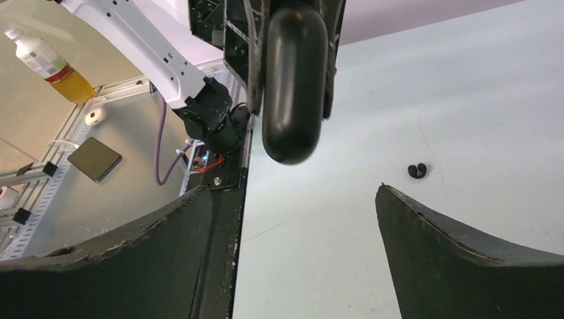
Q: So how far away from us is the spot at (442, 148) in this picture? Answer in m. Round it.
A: 0.47 meters
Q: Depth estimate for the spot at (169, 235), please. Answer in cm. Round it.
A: 10 centimeters
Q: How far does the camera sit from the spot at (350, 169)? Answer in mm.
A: 507 millimeters
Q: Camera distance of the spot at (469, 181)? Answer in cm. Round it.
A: 43 centimeters
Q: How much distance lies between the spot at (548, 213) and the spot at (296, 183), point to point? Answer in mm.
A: 340 millimeters
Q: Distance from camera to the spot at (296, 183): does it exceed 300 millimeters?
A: Yes
